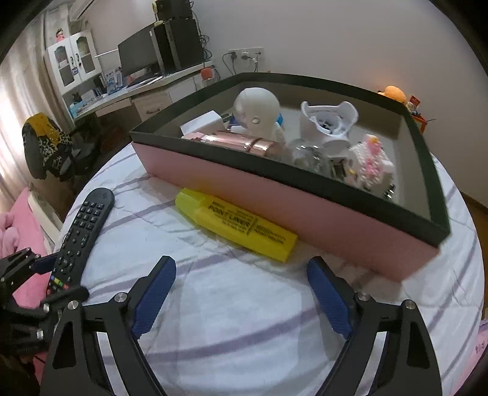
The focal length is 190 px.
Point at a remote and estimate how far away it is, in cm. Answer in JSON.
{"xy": [84, 245], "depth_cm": 13.0}
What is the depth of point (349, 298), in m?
0.067
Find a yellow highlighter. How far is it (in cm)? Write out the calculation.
Location: (227, 220)
Edges: (227, 238), (241, 208)
Size in pixels = sqrt((241 - 227)^2 + (238 - 208)^2) = 33 px
True size ≈ 2.4 cm
Distance = focal length * true size / size in pixels = 190 * 2.4 / 33 = 13.8 cm
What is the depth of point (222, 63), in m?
1.026
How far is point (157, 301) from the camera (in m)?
0.082
